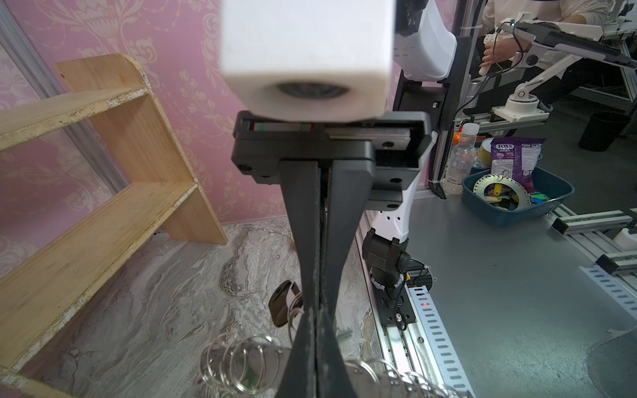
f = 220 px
1. How far does the spot at <59, 20> sit from the spot at <556, 289> in centimetres?
119.9 cm
2. From this vantage point, how far off is the spot at <447, 228> in centimetres?
62.1 cm
3. I need to know which of the spot at <556, 289> and the spot at <178, 220> is farther from the camera.
the spot at <178, 220>
